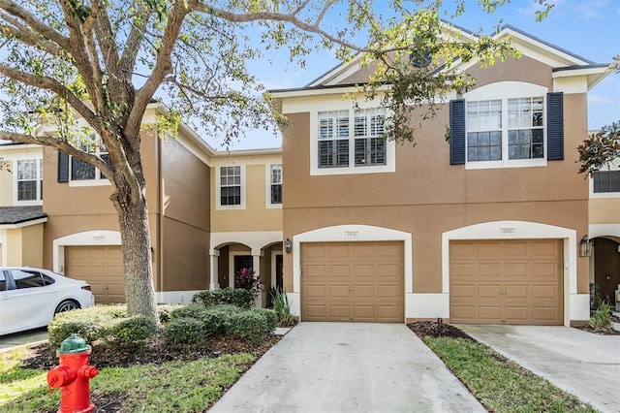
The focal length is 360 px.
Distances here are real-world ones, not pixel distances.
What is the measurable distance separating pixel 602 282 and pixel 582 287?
17.7 ft

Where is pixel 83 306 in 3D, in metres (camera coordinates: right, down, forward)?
(-5.61, 2.49, 8.94)

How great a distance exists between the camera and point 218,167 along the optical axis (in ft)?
47.9

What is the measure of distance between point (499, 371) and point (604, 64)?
7.95 meters

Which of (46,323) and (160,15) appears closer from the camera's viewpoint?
(160,15)

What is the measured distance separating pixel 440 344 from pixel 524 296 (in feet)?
12.0

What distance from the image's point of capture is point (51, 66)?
7016 millimetres

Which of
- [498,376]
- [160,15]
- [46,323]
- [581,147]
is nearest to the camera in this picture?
[160,15]

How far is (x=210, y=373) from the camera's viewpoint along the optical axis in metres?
5.07

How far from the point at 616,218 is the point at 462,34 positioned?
27.0 feet

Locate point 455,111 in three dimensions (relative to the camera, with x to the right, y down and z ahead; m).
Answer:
(3.76, -2.46, 9.30)

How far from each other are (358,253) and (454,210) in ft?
8.89

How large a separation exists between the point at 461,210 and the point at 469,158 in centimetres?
137

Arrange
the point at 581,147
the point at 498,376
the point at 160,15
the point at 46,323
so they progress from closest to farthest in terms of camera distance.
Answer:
1. the point at 160,15
2. the point at 498,376
3. the point at 581,147
4. the point at 46,323

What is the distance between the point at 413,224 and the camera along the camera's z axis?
9414 millimetres

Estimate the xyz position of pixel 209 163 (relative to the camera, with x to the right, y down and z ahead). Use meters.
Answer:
(-4.03, -1.73, 14.50)

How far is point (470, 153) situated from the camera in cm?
933

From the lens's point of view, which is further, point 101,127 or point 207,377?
point 101,127

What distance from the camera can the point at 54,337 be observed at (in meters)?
5.95

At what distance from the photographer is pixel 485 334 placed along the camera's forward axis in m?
7.96

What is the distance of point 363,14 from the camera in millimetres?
6898

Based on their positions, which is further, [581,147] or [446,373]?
[581,147]

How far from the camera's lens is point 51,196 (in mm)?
11273
